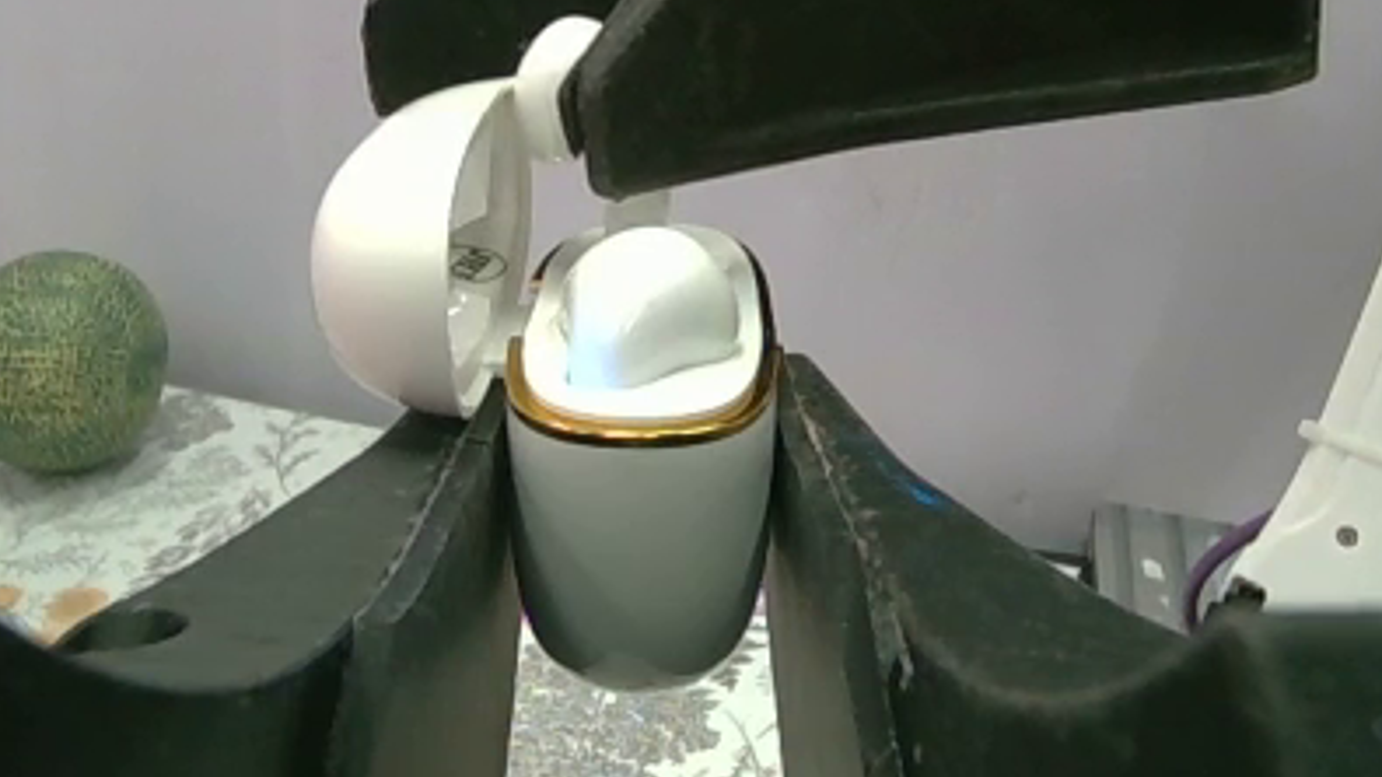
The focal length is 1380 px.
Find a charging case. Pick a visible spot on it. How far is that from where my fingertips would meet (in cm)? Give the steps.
Where the fingertips would meet: pixel (645, 375), depth ≈ 14.9 cm
Charging case: pixel (628, 351), depth ≈ 10.8 cm
Forward = object depth − fingertip depth = 10.8 − 14.9 = -4.1 cm
Right of the fingertips ≈ -0.1 cm
Down from the fingertips ≈ -0.7 cm
Distance = √(forward² + right² + down²) = √((-4.1)² + (-0.1)² + (-0.7)²) = 4.2 cm
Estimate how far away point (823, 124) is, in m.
0.133
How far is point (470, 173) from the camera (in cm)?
12.2
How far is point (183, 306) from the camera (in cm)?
90.8
